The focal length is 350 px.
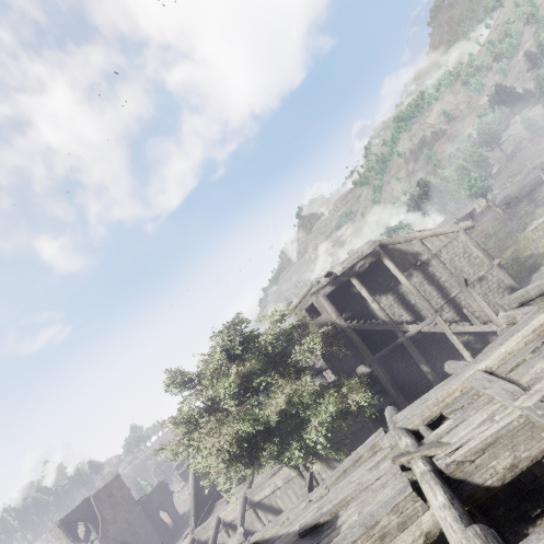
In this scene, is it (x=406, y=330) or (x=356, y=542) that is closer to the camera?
(x=356, y=542)

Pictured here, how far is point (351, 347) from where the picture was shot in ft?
70.4

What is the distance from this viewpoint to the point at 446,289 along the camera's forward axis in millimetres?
22403

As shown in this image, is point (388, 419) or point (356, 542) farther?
point (388, 419)

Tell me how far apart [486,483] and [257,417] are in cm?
1090

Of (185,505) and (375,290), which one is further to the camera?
(185,505)

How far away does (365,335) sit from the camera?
2333cm

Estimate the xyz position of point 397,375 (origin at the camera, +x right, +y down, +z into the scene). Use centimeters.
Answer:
(834, 691, 2264)

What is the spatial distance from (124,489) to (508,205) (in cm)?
6715

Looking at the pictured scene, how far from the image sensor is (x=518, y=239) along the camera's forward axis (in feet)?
120

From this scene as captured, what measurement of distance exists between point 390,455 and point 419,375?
55.5 feet

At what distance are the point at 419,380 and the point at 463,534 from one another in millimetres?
19957

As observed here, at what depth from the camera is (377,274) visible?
76.8 feet

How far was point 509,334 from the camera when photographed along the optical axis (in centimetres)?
794

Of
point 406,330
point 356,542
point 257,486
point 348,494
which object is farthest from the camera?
point 257,486

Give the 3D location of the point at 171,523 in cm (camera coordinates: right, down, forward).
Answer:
(-1510, 3825, 5247)

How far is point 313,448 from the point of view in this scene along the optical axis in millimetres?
15495

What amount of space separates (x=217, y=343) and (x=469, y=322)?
623 inches

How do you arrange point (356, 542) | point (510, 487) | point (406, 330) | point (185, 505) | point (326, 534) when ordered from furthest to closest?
point (185, 505) > point (406, 330) > point (510, 487) > point (326, 534) > point (356, 542)

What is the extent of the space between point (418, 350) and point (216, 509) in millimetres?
18011

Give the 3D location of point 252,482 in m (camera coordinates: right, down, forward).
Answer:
(-1.30, 14.65, 23.97)

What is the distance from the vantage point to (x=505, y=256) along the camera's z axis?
34.8 m

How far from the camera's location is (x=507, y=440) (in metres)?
5.48
